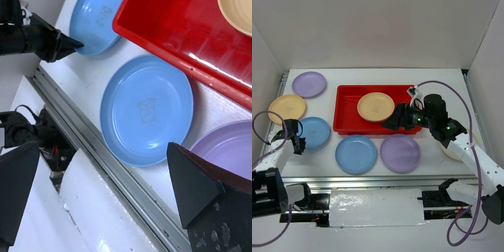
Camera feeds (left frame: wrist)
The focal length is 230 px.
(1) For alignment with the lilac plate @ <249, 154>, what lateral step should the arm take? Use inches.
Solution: Right by 7.5 inches
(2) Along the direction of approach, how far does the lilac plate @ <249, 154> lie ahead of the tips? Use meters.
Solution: 0.073 meters
